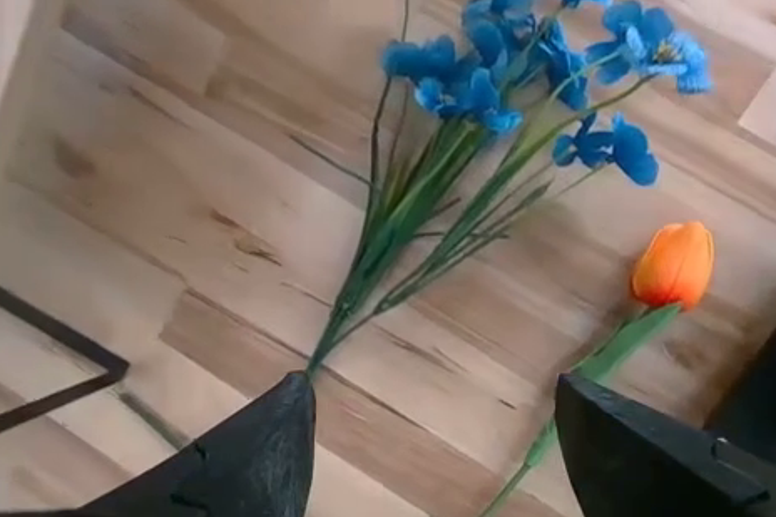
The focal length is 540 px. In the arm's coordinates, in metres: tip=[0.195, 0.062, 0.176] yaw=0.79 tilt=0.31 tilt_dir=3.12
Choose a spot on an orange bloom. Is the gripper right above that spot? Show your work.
Orange bloom: at (671, 263)
Going straight down, the gripper lands at: (490, 287)
Gap right in the picture ≈ 0.084 m
Gap up in the picture ≈ 0.017 m
Picture right, in the arm's axes = (cos(yaw), sin(yaw)) = (cos(0.79), sin(0.79)) = (0.704, 0.710)
Picture up, in the arm's axes = (-sin(yaw), cos(yaw)) = (-0.710, 0.704)
Move = gap right × picture right + gap up × picture up = 0.084 × (0.704, 0.710) + 0.017 × (-0.710, 0.704) = (0.047, 0.072) m
Target = tip + move = (0.195, 0.062) + (0.047, 0.072) = (0.242, 0.134) m
Distance to move = √(0.047² + 0.072²) = 0.086 m
Lined up (within 0.02 m)? 0.086 ≥ 0.02, so no
